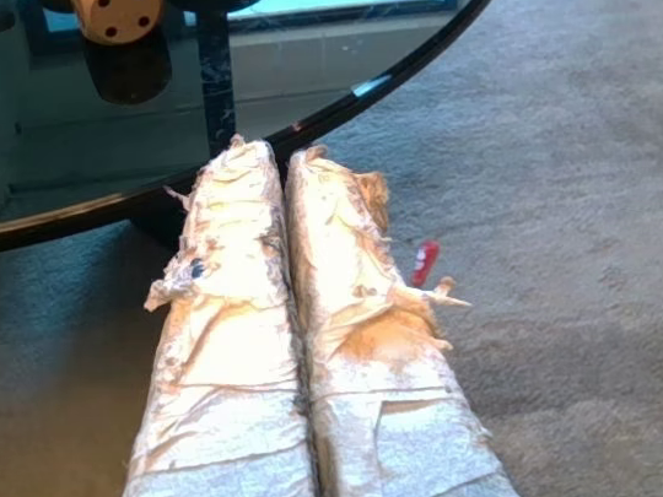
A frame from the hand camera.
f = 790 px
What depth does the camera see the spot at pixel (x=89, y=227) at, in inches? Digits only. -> 15.5
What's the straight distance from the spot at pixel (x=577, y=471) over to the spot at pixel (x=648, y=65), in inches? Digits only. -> 25.6
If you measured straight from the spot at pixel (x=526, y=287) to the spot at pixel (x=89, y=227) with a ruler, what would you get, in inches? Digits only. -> 24.7
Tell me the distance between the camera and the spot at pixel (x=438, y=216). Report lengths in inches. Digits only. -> 38.7
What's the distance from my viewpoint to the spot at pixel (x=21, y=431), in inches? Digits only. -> 30.3
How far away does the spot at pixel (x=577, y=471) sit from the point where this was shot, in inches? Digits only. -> 31.0
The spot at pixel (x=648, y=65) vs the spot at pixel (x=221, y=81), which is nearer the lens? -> spot at pixel (x=221, y=81)
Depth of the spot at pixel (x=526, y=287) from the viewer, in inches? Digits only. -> 36.2
